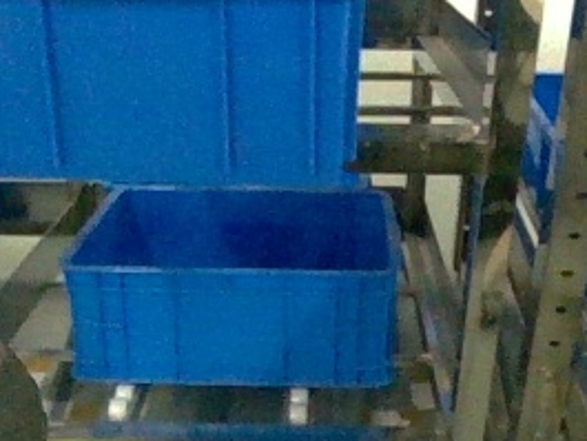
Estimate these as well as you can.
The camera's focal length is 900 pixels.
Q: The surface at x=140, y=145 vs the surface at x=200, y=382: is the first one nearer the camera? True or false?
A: true
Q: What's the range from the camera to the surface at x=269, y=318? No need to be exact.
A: 1135 mm
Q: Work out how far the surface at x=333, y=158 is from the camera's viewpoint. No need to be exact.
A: 720 mm
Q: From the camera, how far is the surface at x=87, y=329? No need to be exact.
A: 1156 mm
